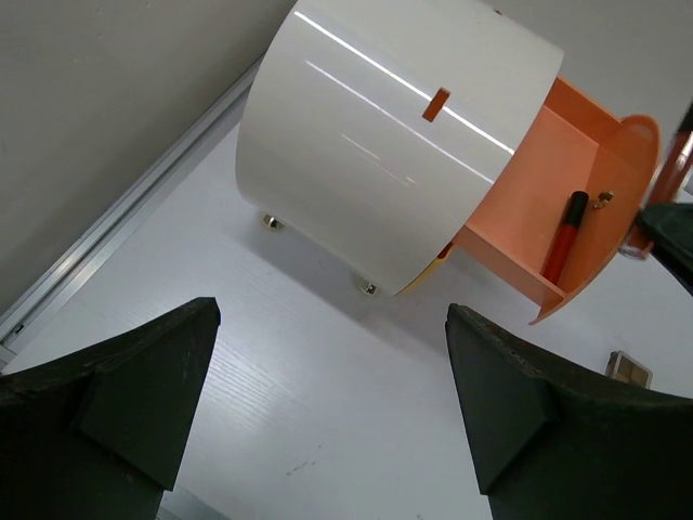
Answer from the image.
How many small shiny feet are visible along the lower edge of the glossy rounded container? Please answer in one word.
Two.
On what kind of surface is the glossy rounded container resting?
The container is resting on a flat white surface.
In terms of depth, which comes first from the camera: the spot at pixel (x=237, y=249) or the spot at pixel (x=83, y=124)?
Between the spot at pixel (x=237, y=249) and the spot at pixel (x=83, y=124), the one that comes first in depth is the spot at pixel (x=83, y=124).
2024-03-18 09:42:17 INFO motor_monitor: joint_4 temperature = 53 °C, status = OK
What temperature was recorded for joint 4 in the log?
The recorded temperature for joint 4 was 53 °C.
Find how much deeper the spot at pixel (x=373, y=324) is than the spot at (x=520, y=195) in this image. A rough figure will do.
In this image, the spot at pixel (x=373, y=324) is behind the spot at (x=520, y=195) by roughly 5in.
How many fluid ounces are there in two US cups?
There are 16 US fluid ounces in two US cups.
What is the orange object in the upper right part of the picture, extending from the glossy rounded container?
It is an open drawer.
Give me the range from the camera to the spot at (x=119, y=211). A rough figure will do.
The depth of the spot at (x=119, y=211) is 17in.
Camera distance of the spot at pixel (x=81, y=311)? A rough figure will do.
The z-distance from the camera to the spot at pixel (x=81, y=311) is 15in.
